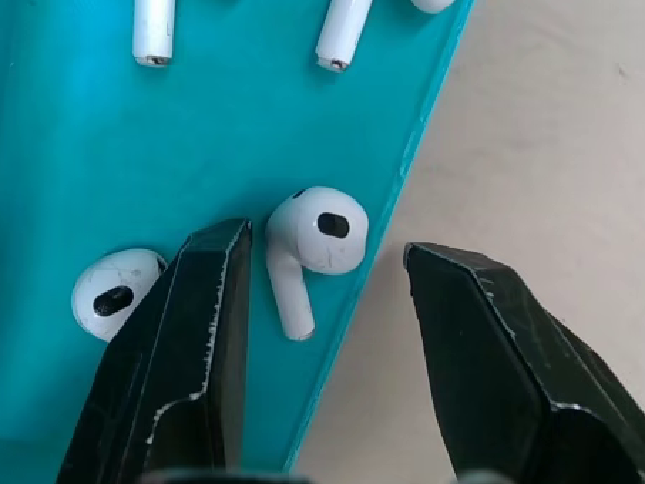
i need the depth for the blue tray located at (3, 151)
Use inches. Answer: 3.6
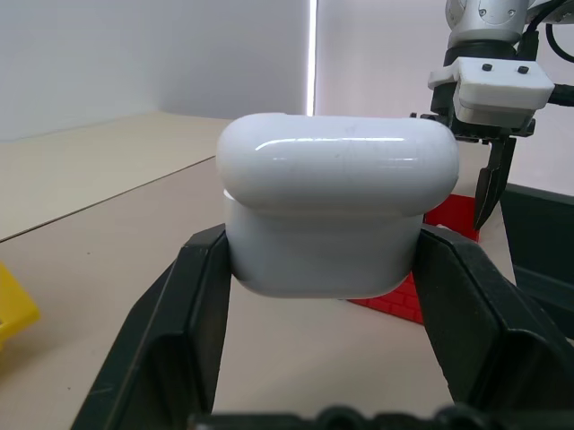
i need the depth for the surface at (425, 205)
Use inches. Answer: 2.9
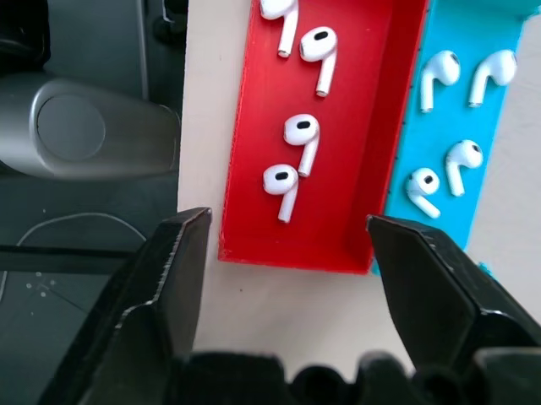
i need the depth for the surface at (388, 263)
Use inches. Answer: 3.6
